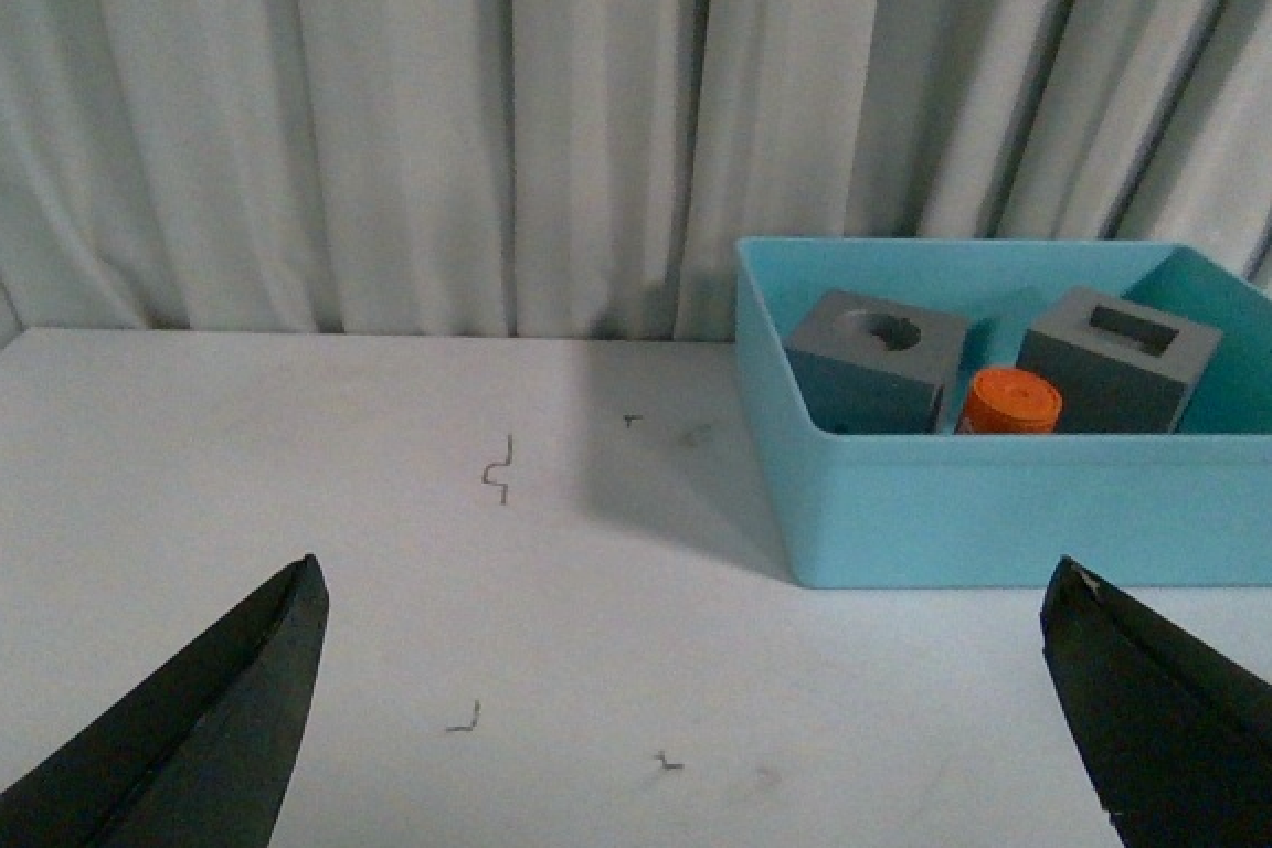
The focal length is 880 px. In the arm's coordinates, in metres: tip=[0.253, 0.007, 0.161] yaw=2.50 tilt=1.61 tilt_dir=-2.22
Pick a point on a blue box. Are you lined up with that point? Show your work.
Blue box: pixel (948, 531)
Spot straight below the gripper: below the image
Gap right in the image ≈ 0.178 m
Gap up in the image ≈ 0.266 m
Image right, in the arm's axes = (cos(yaw), sin(yaw)) = (cos(2.50), sin(2.50)) = (-0.801, 0.598)
Image up, in the arm's axes = (-sin(yaw), cos(yaw)) = (-0.598, -0.801)
Move = gap right * image right + gap up * image up = 0.178 * (-0.801, 0.598) + 0.266 * (-0.598, -0.801) = (-0.302, -0.107) m
New position = tip + move = (0.253, 0.007) + (-0.302, -0.107) = (-0.049, -0.100) m
Distance to move = sqrt((-0.302)^2 + (-0.107)^2) = 0.320 m
Lined up (within 0.02 m)? 0.320 >= 0.02, so no
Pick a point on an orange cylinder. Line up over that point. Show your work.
Orange cylinder: pixel (1012, 403)
Spot straight below the gripper: below the image
Gap right in the image ≈ 0.225 m
Gap up in the image ≈ 0.325 m
Image right, in the arm's axes = (cos(yaw), sin(yaw)) = (cos(2.50), sin(2.50)) = (-0.801, 0.598)
Image up, in the arm's axes = (-sin(yaw), cos(yaw)) = (-0.598, -0.801)
Move = gap right * image right + gap up * image up = 0.225 * (-0.801, 0.598) + 0.325 * (-0.598, -0.801) = (-0.375, -0.126) m
New position = tip + move = (0.253, 0.007) + (-0.375, -0.126) = (-0.122, -0.119) m
Distance to move = sqrt((-0.375)^2 + (-0.126)^2) = 0.396 m
Lined up before the move (within 0.02 m)? 0.396 >= 0.02, so no
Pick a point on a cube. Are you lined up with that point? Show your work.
Cube: pixel (875, 361)
Spot straight below the gripper: below the image
Gap right in the image ≈ 0.160 m
Gap up in the image ≈ 0.359 m
Image right, in the arm's axes = (cos(yaw), sin(yaw)) = (cos(2.50), sin(2.50)) = (-0.801, 0.598)
Image up, in the arm's axes = (-sin(yaw), cos(yaw)) = (-0.598, -0.801)
Move = gap right * image right + gap up * image up = 0.160 * (-0.801, 0.598) + 0.359 * (-0.598, -0.801) = (-0.343, -0.192) m
New position = tip + move = (0.253, 0.007) + (-0.343, -0.192) = (-0.090, -0.185) m
Distance to move = sqrt((-0.343)^2 + (-0.192)^2) = 0.393 m
Lined up (within 0.02 m)? 0.393 >= 0.02, so no
